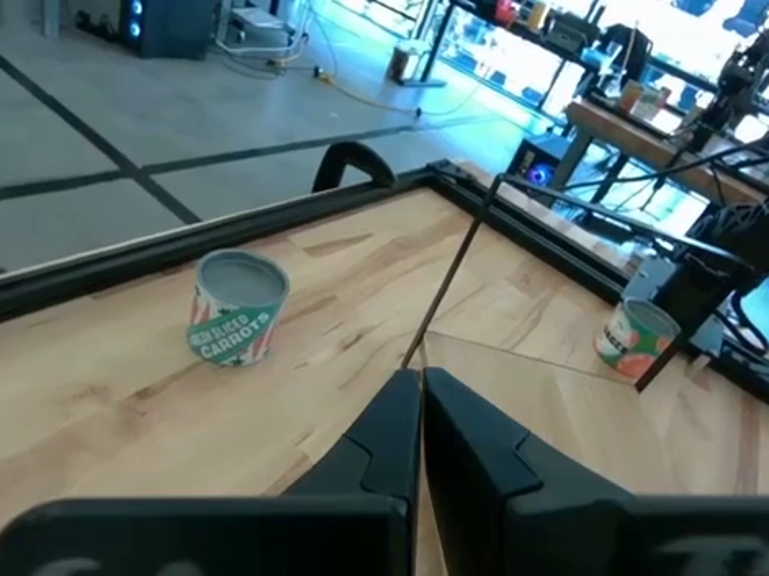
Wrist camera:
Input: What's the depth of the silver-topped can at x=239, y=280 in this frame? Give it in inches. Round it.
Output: 15 inches
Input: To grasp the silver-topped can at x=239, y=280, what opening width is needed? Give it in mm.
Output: 58 millimeters
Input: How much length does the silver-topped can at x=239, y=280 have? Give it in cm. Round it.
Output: 8 centimeters
